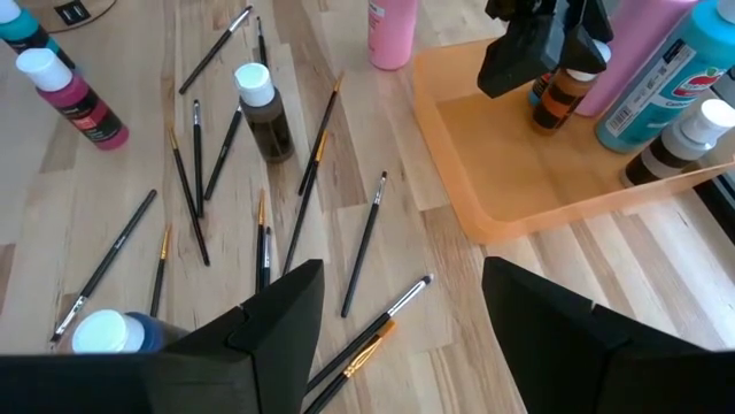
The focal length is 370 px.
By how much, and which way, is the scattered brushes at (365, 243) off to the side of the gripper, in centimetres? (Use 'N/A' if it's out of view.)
left: 1.9 centimeters
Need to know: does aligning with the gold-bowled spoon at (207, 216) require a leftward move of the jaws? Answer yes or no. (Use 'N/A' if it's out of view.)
N/A
